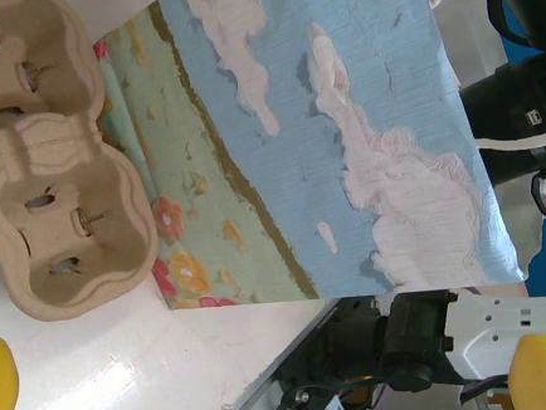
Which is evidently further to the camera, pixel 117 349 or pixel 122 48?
pixel 117 349

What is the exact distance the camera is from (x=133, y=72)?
0.316 m

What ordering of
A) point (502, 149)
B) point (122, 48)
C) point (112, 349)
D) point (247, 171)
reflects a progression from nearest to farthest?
1. point (502, 149)
2. point (247, 171)
3. point (122, 48)
4. point (112, 349)

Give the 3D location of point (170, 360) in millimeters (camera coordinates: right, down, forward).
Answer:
(-82, 124, 400)

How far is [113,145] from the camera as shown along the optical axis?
352 mm

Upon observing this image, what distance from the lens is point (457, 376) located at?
0.455 meters

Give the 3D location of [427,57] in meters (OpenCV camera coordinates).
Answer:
(0.067, -0.065, 0.215)

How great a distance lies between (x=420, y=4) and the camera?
0.211 metres

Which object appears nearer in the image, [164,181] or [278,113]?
[278,113]

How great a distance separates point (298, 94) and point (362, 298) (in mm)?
429

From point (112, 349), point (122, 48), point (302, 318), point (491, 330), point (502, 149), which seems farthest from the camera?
point (302, 318)

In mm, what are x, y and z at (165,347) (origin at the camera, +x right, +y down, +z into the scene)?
(-86, 114, 398)

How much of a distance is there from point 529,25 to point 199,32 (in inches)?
6.52

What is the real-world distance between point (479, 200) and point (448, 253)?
33 millimetres

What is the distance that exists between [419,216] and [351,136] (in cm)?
5.1

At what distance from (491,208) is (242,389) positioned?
309 mm

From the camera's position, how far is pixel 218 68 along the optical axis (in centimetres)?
27.3

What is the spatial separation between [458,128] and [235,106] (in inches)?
4.67

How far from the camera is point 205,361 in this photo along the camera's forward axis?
426 mm

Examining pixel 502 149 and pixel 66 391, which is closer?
pixel 502 149

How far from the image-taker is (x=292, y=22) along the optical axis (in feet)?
0.784

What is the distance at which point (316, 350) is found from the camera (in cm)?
52.9

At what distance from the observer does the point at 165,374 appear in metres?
0.394
